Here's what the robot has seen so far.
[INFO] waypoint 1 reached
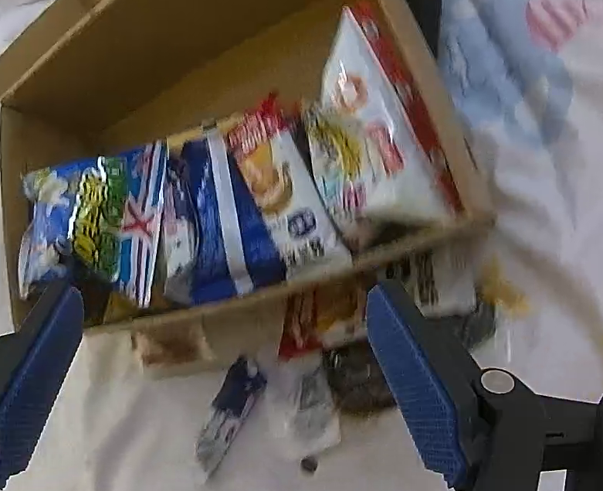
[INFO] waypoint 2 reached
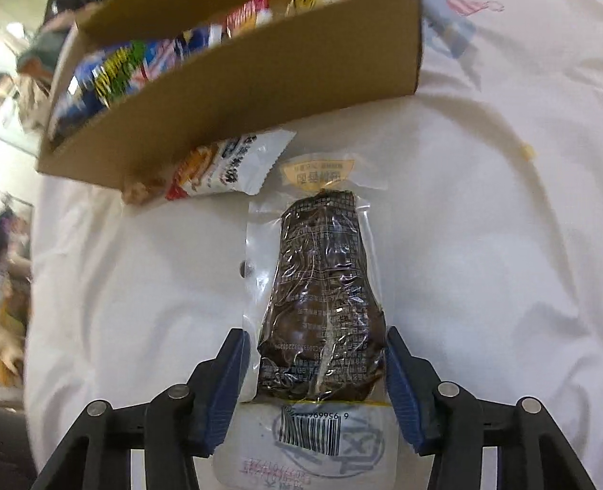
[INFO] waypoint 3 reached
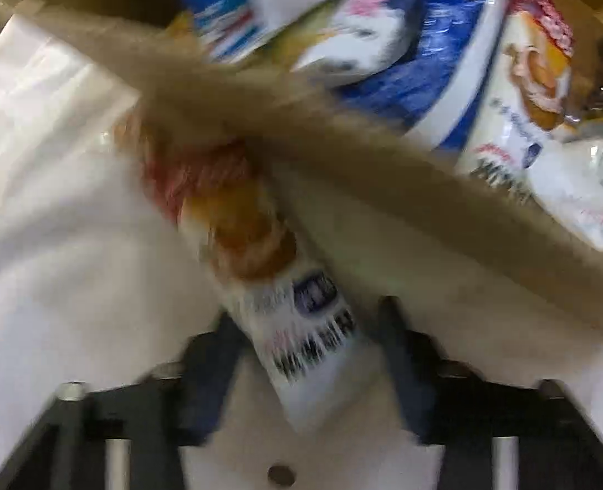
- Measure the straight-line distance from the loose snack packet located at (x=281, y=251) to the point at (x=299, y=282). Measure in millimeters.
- 11 mm
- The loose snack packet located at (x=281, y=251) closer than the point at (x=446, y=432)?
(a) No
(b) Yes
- a
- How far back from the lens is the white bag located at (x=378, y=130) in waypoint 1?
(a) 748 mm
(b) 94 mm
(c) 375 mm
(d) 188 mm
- d
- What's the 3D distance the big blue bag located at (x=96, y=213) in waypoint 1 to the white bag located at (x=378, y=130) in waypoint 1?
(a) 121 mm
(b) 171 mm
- b
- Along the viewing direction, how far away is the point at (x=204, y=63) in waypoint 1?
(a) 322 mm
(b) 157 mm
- a
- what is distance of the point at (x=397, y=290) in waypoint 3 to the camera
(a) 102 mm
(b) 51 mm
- a
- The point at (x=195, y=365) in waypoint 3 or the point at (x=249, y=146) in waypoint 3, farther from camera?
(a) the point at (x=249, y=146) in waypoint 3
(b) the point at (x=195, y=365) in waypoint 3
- a
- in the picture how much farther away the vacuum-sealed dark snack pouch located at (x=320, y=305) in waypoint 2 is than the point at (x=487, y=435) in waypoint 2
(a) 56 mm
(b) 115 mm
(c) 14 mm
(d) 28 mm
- a
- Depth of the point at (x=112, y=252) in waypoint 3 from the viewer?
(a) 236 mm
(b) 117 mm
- b
